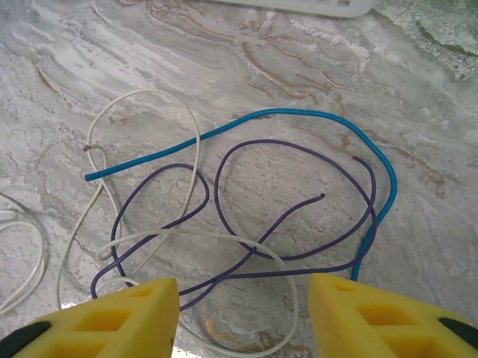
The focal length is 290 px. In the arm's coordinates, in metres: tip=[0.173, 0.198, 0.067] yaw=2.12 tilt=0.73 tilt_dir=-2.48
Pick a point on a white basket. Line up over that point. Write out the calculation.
White basket: pixel (347, 11)
Where the gripper would land: (254, 279)
Error right in the picture ≈ 0.058 m
Error up in the picture ≈ 0.143 m
Picture right, in the arm's axes = (cos(yaw), sin(yaw)) = (cos(2.12), sin(2.12)) = (-0.522, 0.853)
Picture up, in the arm's axes = (-sin(yaw), cos(yaw)) = (-0.853, -0.522)
Move = error right × picture right + error up × picture up = 0.058 × (-0.522, 0.853) + 0.143 × (-0.853, -0.522) = (-0.152, -0.025) m
Target = tip + move = (0.173, 0.198) + (-0.152, -0.025) = (0.021, 0.173) m
Length of the move = √((-0.152)² + (-0.025)²) = 0.154 m
Lined up to begin with (within 0.02 m)? 0.154 ≥ 0.02, so no
